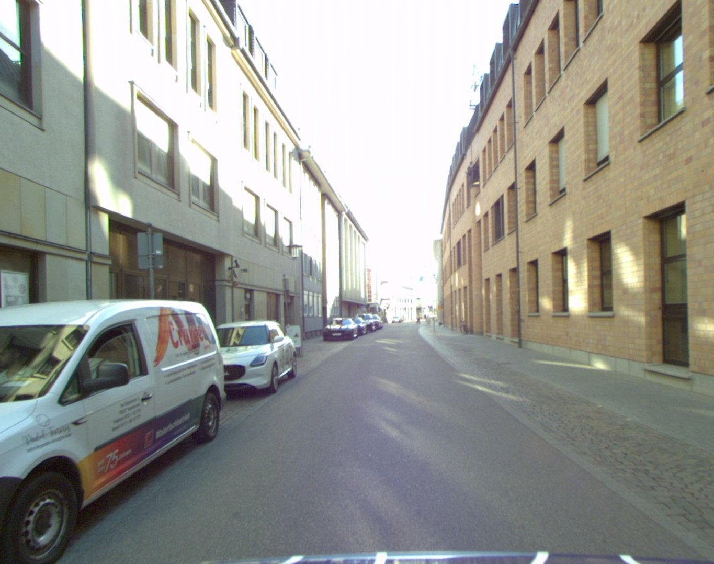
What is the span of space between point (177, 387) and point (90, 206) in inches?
263

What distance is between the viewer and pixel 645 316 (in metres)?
9.82

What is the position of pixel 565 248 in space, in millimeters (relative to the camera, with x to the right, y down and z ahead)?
(6547, -1026, 14630)

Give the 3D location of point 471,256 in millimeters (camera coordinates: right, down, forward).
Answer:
(8118, -1719, 33124)

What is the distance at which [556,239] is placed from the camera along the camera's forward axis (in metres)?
15.3

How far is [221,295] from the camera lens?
17790 millimetres

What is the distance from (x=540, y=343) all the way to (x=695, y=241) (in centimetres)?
959

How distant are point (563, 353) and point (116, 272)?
508 inches

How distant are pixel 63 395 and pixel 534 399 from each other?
764 centimetres

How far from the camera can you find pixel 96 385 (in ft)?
14.1

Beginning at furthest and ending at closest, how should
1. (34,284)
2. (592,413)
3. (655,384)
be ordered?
(655,384)
(34,284)
(592,413)

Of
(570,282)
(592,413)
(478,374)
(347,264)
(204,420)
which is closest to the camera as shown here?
(204,420)

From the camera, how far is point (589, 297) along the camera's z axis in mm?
12762

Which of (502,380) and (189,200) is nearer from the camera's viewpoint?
(502,380)

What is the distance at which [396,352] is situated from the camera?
19.4 meters

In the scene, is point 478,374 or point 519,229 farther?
point 519,229

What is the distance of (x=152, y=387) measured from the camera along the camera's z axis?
4.66 metres

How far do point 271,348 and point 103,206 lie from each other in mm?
4594

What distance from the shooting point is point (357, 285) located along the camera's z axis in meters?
57.3

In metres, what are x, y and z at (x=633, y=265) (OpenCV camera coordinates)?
(6.21, -0.35, 10.33)

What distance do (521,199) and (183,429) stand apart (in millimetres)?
17679

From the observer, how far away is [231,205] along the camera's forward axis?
1841 centimetres

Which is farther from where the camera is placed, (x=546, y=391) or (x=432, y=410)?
(x=546, y=391)
